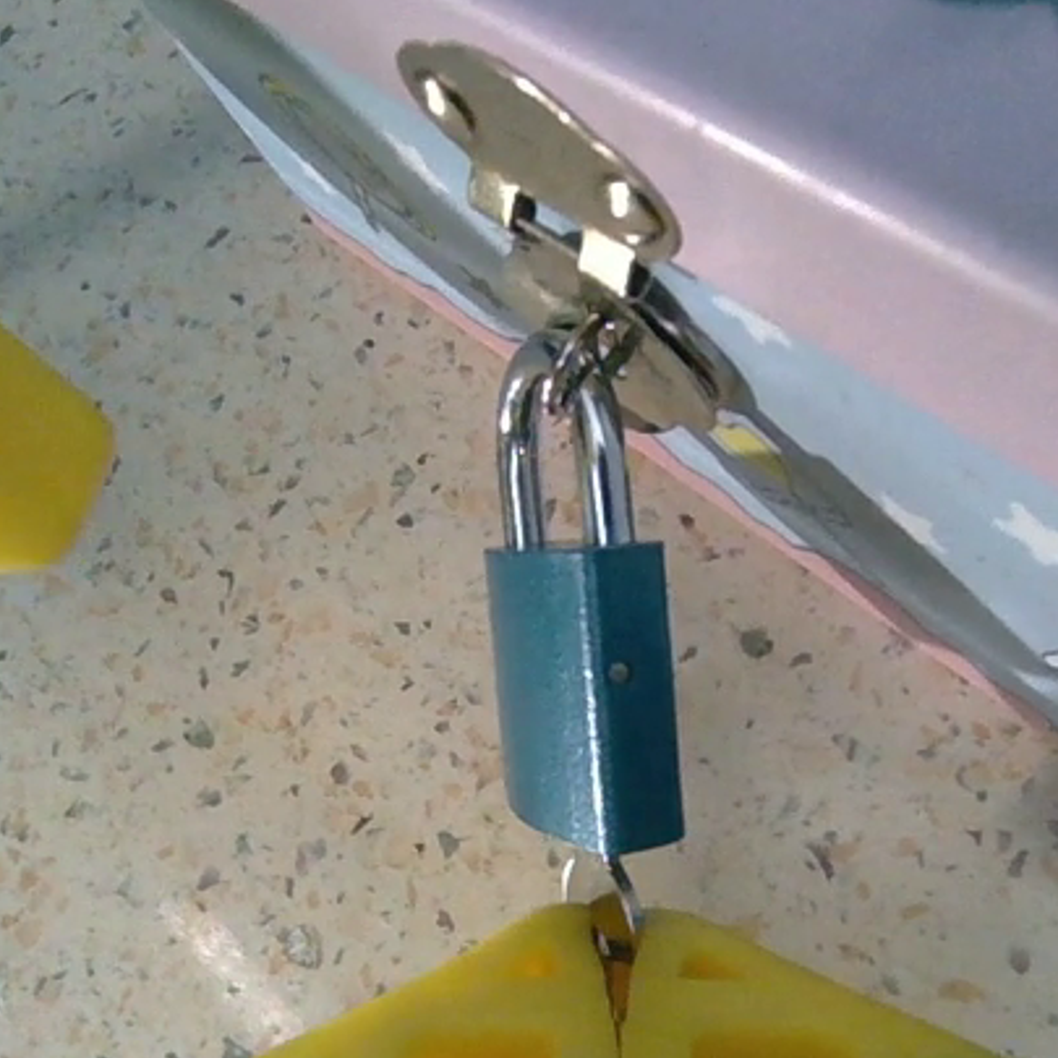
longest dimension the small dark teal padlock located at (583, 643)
~4.2 centimeters
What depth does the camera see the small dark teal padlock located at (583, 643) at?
~7.9 centimeters
